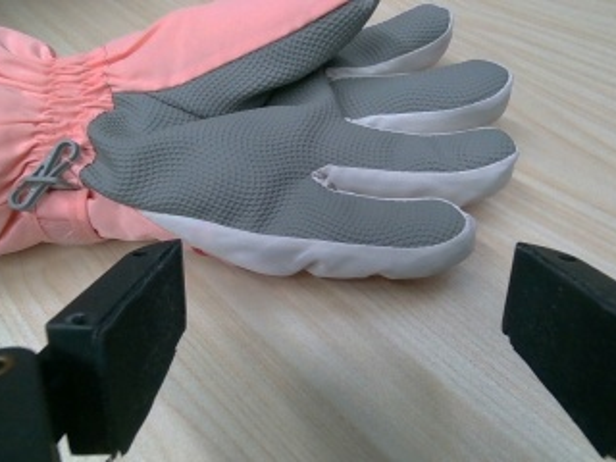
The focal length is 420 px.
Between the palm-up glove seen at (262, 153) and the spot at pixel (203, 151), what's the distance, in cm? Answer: 2 centimetres
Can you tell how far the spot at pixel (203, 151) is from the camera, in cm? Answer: 13 centimetres
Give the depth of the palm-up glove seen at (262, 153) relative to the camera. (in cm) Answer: 13 centimetres
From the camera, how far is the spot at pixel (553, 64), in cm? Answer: 20 centimetres
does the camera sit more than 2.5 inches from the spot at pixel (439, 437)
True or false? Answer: true
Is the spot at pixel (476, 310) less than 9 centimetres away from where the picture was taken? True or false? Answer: false
